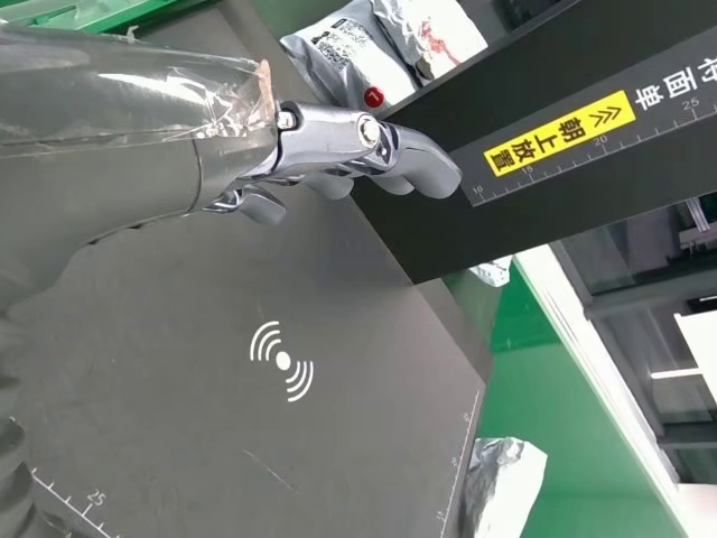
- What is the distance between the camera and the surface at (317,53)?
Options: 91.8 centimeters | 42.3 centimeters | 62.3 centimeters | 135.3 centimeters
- 42.3 centimeters
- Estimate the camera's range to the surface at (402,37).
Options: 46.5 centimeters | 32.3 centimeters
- 46.5 centimeters
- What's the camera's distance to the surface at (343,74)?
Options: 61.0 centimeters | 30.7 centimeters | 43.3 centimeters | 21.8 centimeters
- 43.3 centimeters
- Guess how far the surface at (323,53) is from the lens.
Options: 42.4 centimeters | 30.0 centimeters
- 42.4 centimeters
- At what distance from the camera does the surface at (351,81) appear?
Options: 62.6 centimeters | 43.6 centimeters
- 43.6 centimeters
